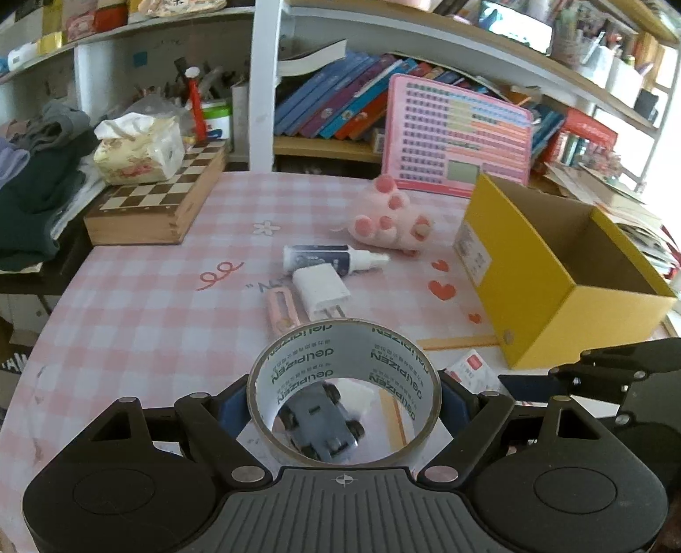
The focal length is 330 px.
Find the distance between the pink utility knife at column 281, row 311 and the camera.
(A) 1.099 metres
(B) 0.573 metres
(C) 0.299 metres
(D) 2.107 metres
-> C
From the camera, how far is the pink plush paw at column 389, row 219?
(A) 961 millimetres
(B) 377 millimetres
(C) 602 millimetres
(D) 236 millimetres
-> B
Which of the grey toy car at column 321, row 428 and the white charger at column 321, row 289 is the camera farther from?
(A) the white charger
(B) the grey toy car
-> A
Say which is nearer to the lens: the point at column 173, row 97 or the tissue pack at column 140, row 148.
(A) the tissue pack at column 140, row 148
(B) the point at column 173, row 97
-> A
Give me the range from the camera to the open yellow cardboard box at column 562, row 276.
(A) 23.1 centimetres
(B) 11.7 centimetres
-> A
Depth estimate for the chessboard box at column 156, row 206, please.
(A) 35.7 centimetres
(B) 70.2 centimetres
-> A
